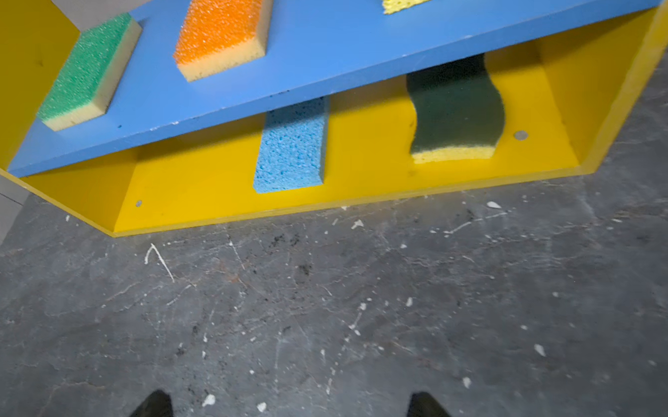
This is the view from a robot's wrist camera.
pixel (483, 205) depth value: 11.6 inches.
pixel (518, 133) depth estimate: 12.0 inches.
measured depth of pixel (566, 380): 9.0 inches.
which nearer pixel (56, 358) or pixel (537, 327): Pixel (537, 327).
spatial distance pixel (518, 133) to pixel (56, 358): 20.7 inches.
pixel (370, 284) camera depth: 11.4 inches.
